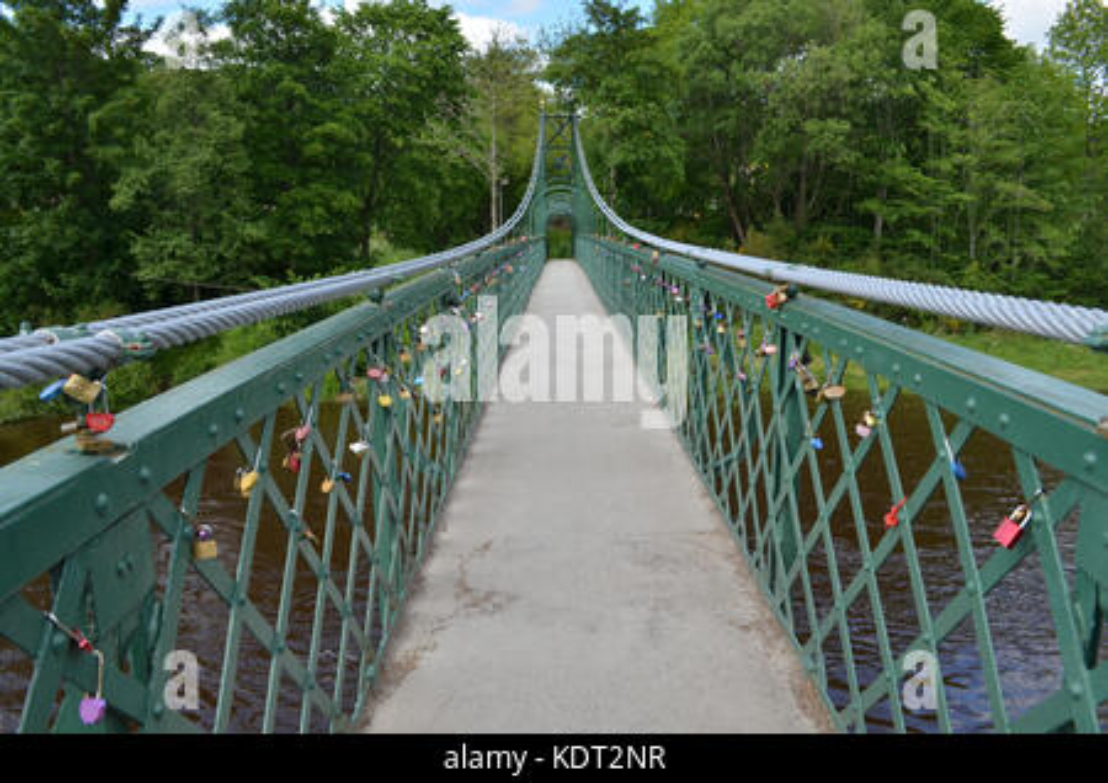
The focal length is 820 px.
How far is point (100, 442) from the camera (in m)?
0.873
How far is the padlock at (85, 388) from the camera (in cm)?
85.8
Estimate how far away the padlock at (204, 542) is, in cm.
106.2
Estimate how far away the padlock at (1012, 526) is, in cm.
98.5
